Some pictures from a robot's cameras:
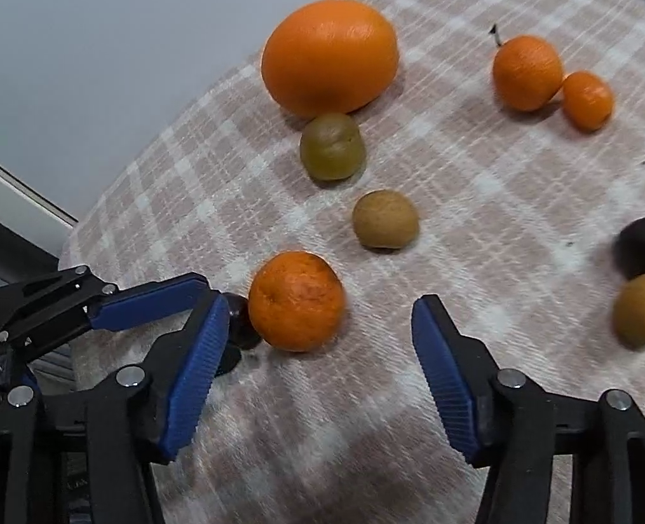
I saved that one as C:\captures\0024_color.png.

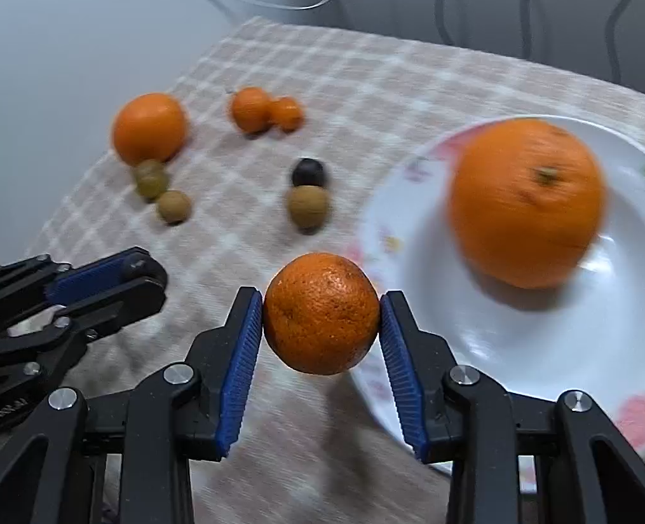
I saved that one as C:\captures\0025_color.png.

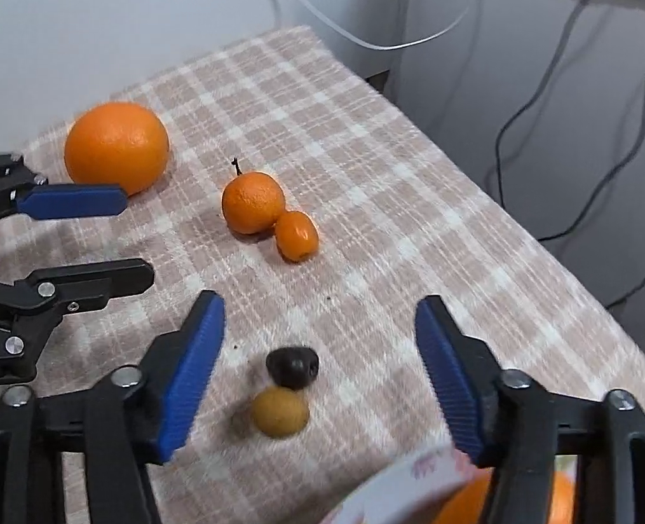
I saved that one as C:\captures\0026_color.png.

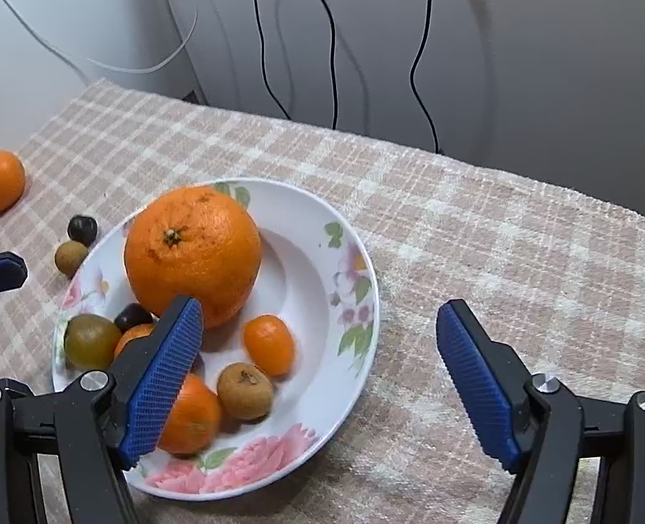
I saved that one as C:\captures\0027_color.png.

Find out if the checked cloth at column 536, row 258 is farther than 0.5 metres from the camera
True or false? false
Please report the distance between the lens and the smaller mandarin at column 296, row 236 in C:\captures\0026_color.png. approx. 0.214 metres
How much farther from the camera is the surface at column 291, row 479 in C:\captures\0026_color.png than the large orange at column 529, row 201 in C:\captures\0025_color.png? 0.043 metres
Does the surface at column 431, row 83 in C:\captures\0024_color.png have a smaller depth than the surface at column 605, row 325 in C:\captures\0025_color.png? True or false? false
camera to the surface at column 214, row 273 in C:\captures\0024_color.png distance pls approx. 0.199 metres
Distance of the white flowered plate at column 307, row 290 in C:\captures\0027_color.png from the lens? approx. 0.198 metres
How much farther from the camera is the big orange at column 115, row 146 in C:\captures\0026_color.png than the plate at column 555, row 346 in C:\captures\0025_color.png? 0.055 metres
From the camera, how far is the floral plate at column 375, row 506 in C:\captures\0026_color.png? approx. 0.141 metres
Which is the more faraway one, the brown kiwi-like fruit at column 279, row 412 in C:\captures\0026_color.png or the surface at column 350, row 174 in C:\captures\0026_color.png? the surface at column 350, row 174 in C:\captures\0026_color.png
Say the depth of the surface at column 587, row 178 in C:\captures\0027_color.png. approx. 0.369 metres
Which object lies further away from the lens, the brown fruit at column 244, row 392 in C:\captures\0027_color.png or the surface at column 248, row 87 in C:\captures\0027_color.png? the surface at column 248, row 87 in C:\captures\0027_color.png
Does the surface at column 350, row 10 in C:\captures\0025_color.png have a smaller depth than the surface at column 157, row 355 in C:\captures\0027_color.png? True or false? false
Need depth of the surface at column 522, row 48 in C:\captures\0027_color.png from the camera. approx. 0.304 metres
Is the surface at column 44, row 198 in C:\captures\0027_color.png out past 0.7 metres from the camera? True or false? false
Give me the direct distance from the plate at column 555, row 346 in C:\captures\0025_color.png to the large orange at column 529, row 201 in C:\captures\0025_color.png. approx. 0.070 metres
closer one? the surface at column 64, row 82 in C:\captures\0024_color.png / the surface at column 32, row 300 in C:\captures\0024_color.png the surface at column 32, row 300 in C:\captures\0024_color.png
